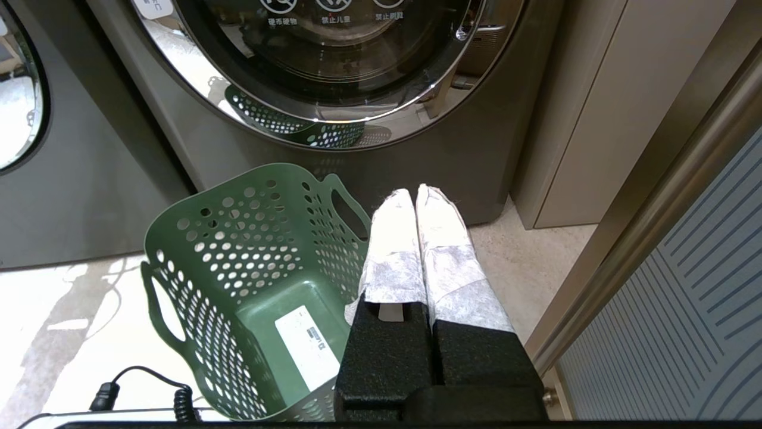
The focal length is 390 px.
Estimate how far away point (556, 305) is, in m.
0.538
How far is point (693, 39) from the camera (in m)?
0.541
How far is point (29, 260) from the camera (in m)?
0.865
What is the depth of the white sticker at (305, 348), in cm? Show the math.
Actual span ≈ 6.8 cm
Edge pixels: (291, 357), (324, 338)
Span in pixels = √((324 − 291)² + (357 − 338)²) = 38 px
Distance = focal length × actual span ÷ span in pixels = 390 × 6.8 ÷ 38 = 69.8 cm
